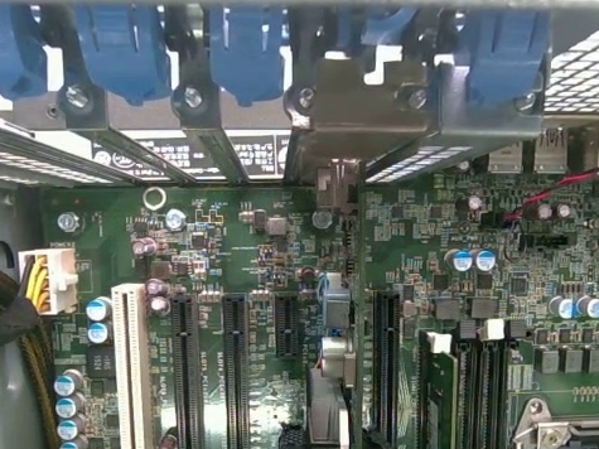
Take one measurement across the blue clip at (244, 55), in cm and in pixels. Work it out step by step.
Actual size ≈ 1.1 cm
Opposite edges: (209, 55), (280, 55)
Apparent size = 280 - 209 = 71 px
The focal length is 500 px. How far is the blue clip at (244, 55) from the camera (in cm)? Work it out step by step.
Distance = focal length × actual size / apparent size = 500 × 1.1 / 71 = 7.7 cm
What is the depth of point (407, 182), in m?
0.201
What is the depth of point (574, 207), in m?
0.206
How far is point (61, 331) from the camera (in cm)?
19.9
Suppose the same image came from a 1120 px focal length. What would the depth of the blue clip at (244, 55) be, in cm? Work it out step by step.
Distance = focal length × actual size / apparent size = 1120 × 1.1 / 71 = 17.4 cm
